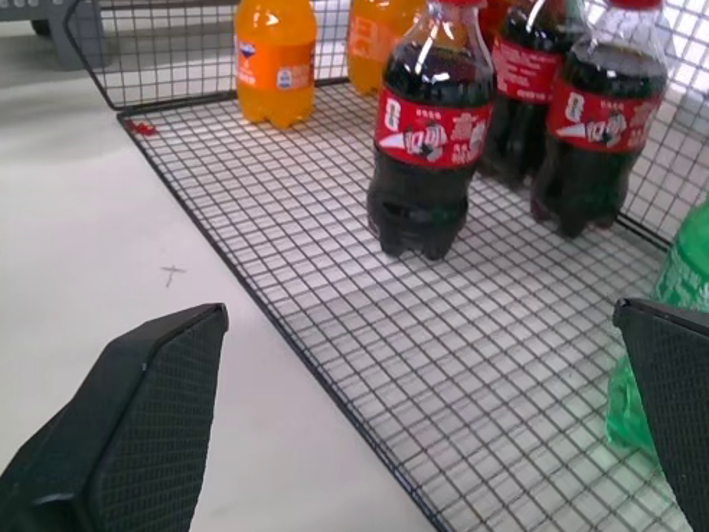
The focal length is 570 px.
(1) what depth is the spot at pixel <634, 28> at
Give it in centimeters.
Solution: 31.4 centimeters.
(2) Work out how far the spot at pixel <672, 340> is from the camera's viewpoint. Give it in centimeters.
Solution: 8.1 centimeters.
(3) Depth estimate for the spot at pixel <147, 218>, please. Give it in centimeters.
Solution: 35.1 centimeters.
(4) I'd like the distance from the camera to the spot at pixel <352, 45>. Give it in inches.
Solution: 19.9 inches.
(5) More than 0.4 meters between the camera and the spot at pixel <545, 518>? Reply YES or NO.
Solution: NO.
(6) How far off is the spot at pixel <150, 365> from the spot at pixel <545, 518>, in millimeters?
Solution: 201 millimeters.
